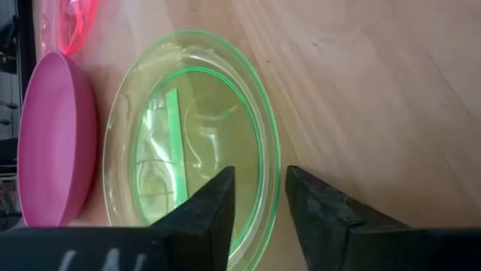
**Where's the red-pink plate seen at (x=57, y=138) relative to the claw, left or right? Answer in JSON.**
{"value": "left"}

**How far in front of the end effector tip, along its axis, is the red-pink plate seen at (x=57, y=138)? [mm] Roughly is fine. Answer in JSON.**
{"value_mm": 168}

